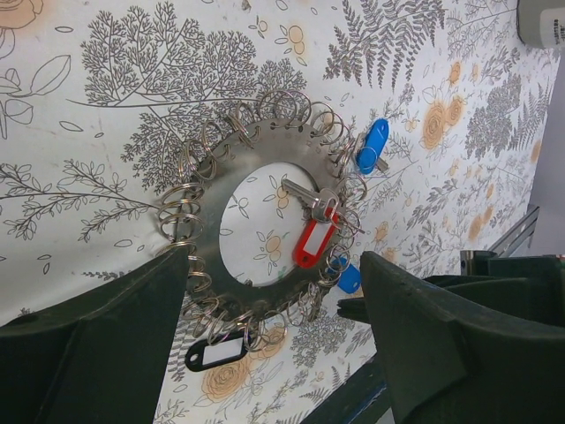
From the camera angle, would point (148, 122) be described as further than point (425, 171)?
No

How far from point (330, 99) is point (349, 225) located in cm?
10.5

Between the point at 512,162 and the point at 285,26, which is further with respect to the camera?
the point at 512,162

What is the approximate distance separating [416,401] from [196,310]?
0.150m

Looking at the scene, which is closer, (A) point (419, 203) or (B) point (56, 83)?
(B) point (56, 83)

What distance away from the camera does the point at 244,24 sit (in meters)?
0.183

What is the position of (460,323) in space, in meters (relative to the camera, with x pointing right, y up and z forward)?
(0.039, -0.023, 0.072)

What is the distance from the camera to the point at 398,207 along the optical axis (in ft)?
1.095

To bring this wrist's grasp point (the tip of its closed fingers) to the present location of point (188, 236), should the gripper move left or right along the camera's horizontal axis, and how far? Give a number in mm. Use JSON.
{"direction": "left", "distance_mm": 47}

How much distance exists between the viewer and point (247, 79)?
192 millimetres

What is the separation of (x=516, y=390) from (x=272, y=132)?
178 mm

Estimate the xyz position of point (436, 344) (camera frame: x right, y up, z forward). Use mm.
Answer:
(37, -30, 79)

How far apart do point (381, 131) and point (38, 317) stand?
0.260 m

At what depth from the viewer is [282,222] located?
0.239m

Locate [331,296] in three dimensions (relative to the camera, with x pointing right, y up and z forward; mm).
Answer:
(49, -71, 302)

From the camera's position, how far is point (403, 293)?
9.9cm

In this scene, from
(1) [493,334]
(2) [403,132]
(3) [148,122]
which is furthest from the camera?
(2) [403,132]

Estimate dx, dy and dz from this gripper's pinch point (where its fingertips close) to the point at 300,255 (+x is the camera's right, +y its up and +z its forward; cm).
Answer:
(2.0, -1.1, 10.3)

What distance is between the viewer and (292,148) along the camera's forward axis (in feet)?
0.735

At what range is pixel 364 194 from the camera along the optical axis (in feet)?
0.956

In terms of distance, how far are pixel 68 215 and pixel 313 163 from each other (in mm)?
151

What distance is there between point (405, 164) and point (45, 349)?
0.316 m

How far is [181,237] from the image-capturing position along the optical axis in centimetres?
19.0

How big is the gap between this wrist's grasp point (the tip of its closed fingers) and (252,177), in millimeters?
76

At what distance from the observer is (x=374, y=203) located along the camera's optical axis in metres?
0.305

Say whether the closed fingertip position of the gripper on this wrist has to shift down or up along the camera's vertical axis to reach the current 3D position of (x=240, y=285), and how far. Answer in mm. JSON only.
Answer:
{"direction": "down", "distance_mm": 28}

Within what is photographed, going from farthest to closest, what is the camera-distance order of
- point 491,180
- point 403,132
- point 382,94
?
point 491,180 → point 403,132 → point 382,94
